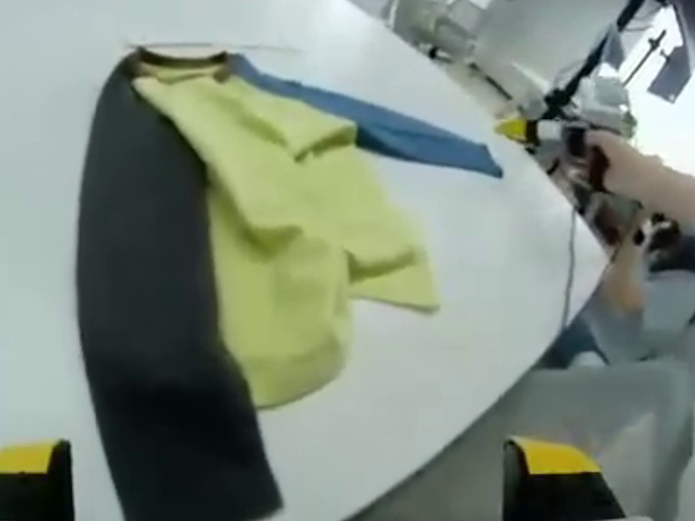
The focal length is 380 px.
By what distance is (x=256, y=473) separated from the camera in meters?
0.190

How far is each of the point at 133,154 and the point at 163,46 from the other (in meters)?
0.278

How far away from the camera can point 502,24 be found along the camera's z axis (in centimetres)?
417.7

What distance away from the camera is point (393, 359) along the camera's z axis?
28.5cm

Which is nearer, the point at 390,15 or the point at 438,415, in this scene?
the point at 438,415

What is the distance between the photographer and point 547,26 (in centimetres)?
374.0

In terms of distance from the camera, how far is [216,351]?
0.212 meters

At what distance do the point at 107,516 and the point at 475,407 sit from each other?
10.91 inches

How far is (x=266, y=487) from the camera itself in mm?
188

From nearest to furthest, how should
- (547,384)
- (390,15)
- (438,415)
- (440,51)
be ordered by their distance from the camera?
1. (438,415)
2. (547,384)
3. (390,15)
4. (440,51)

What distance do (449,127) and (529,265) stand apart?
28.7 cm

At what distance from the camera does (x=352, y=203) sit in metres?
0.364

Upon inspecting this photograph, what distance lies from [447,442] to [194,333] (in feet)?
0.655

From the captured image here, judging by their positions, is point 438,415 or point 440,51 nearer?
point 438,415

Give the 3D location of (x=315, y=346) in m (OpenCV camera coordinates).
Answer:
(-0.019, 0.054, 0.238)

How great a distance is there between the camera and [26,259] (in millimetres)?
195

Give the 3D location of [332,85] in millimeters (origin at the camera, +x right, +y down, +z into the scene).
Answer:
(-15, -260, 532)

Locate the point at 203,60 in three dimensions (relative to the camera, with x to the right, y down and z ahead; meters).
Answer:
(-0.171, -0.257, 0.415)

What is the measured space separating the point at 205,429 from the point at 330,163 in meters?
0.285

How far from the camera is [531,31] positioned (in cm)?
393.1

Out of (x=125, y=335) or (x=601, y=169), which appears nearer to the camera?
(x=125, y=335)

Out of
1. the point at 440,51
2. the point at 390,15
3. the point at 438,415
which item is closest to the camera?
the point at 438,415

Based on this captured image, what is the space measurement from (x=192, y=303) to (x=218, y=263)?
47 mm
